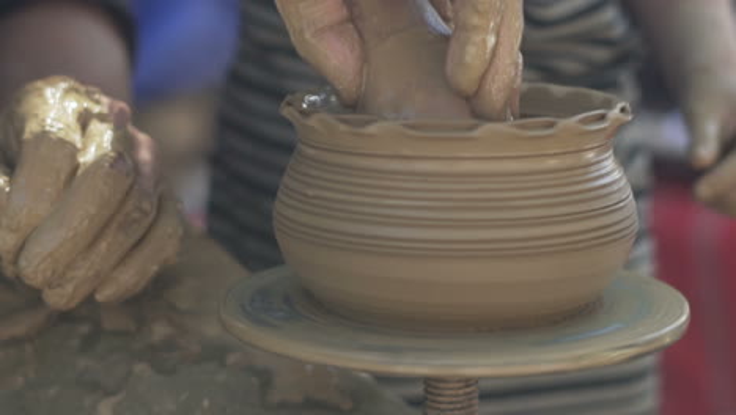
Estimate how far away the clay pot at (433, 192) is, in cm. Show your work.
Edge pixels: (273, 219), (636, 205)
Actual size ≈ 18.0 cm
Apparent size = √((636 − 273)² + (219 − 205)²) = 363 px
Focal length ≈ 2020 px
Distance = focal length × actual size / apparent size = 2020 × 18.0 / 363 = 100.2 cm
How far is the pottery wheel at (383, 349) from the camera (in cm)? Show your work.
Edge pixels: (221, 320), (688, 326)
Actual size ≈ 23.0 cm
Apparent size = √((688 − 221)² + (326 − 320)²) = 467 px
Distance = focal length × actual size / apparent size = 2020 × 23.0 / 467 = 99.5 cm
